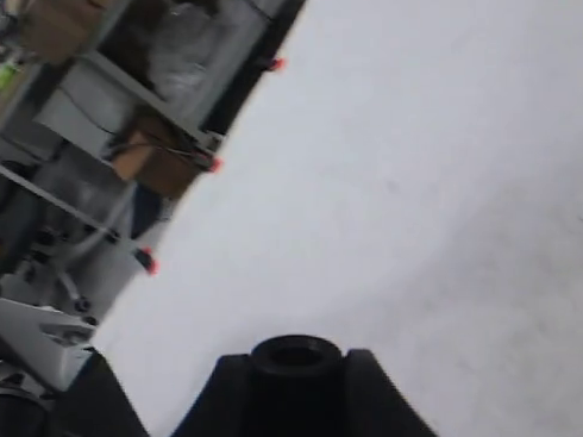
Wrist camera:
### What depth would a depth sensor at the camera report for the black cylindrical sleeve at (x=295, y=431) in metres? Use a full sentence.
Measured from the camera, the black cylindrical sleeve at (x=295, y=431) is 0.099 m away.

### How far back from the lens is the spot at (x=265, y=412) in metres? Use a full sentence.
The spot at (x=265, y=412) has a depth from the camera of 0.099 m.

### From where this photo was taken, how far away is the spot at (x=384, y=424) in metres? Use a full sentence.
The spot at (x=384, y=424) lies at roughly 0.087 m from the camera.

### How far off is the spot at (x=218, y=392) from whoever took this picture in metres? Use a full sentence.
From the viewpoint of this photo, the spot at (x=218, y=392) is 0.097 m away.

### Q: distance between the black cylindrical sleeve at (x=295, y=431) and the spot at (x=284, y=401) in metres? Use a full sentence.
The real-world distance between the black cylindrical sleeve at (x=295, y=431) and the spot at (x=284, y=401) is approximately 0.006 m.

